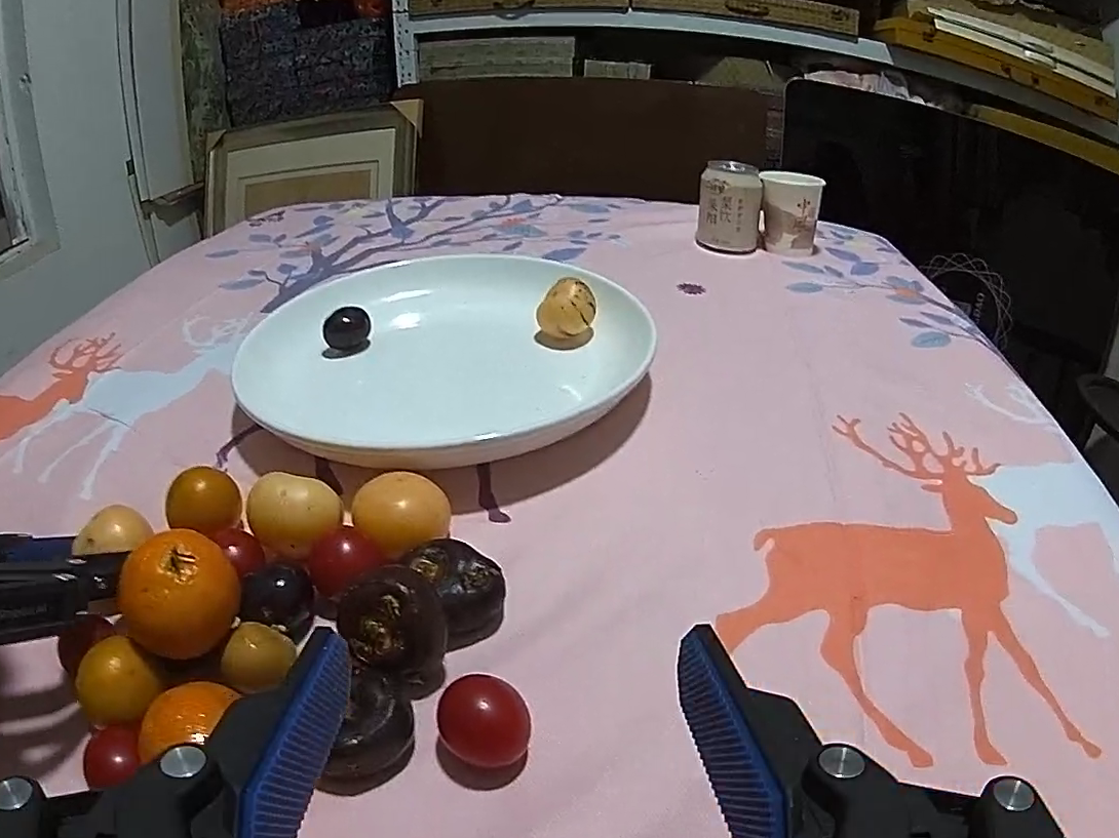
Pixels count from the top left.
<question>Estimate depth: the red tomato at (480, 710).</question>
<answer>7.2 in</answer>
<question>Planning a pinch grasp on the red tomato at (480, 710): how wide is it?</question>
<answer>1.1 in</answer>
